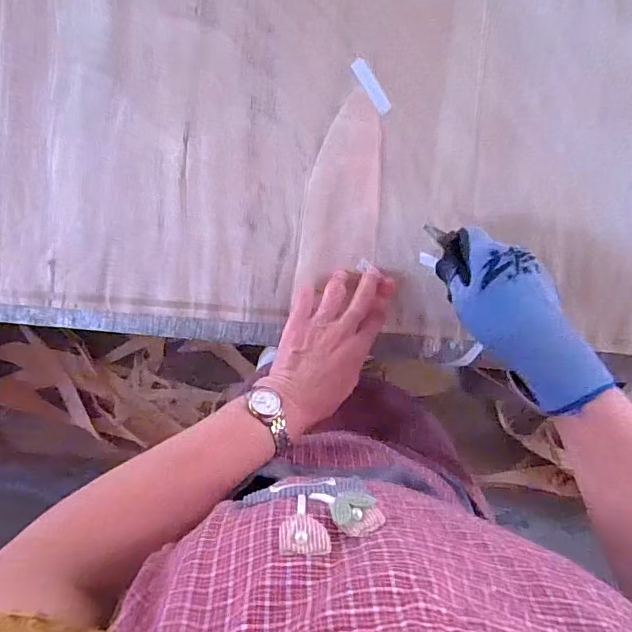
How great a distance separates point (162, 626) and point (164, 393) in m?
1.166

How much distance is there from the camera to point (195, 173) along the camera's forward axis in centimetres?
47.7

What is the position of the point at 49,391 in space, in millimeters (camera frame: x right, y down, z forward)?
(-707, 200, 1278)

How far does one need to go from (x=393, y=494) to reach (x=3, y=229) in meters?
0.460

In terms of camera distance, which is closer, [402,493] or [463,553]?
[463,553]

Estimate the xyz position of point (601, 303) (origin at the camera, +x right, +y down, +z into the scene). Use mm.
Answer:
(288, -13, 486)

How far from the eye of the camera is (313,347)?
433 millimetres

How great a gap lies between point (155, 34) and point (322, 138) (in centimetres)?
18.5

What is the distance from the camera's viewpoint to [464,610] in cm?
17.3

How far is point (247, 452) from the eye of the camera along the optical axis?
0.386 m

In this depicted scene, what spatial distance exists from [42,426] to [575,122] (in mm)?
1377

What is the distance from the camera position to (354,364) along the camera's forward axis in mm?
451

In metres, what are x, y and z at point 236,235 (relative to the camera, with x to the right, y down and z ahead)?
(-0.080, -0.081, 0.486)

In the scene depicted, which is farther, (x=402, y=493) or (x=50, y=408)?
(x=50, y=408)

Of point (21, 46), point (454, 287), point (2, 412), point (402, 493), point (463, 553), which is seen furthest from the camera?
point (2, 412)

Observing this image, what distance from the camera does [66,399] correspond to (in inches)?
50.12

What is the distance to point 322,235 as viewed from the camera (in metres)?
0.483

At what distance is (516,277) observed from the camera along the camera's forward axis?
0.376m

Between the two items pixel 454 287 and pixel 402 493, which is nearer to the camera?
pixel 402 493

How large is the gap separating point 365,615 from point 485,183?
407 mm

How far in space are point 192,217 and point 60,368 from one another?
997 mm

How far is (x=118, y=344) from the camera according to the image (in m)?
1.262

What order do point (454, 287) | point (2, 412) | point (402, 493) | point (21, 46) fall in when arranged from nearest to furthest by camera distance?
1. point (402, 493)
2. point (454, 287)
3. point (21, 46)
4. point (2, 412)
